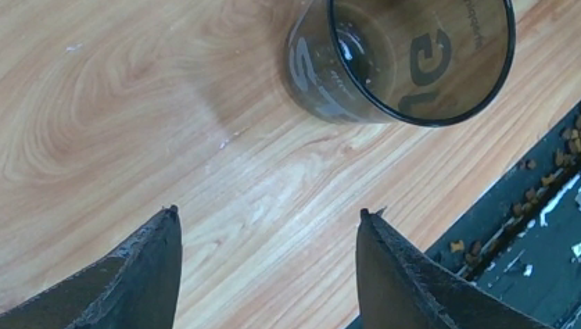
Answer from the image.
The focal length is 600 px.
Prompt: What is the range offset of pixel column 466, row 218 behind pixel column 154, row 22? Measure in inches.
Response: approx. 3.2 inches

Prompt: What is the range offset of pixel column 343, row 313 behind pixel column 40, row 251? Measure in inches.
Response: approx. 2.0 inches

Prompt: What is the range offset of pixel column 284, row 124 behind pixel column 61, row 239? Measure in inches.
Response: approx. 1.7 inches

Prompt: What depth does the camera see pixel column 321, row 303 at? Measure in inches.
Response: approx. 12.6 inches

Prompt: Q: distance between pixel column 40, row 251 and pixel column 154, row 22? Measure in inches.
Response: approx. 4.8 inches

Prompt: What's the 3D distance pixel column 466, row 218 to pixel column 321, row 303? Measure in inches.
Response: approx. 4.6 inches

